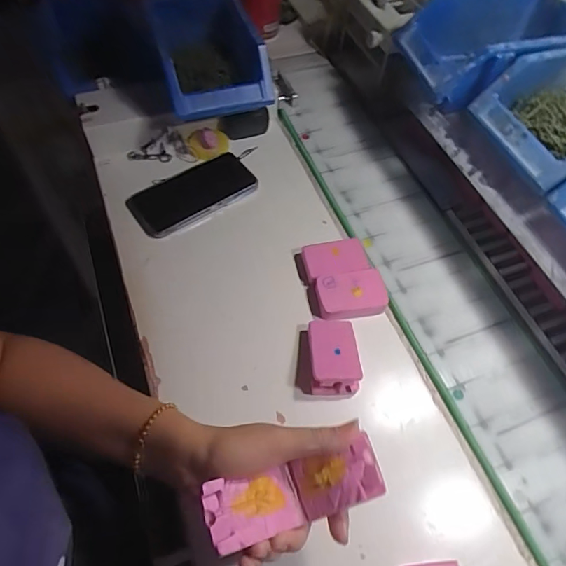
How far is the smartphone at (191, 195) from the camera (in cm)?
53.5
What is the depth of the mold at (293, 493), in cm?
31.3
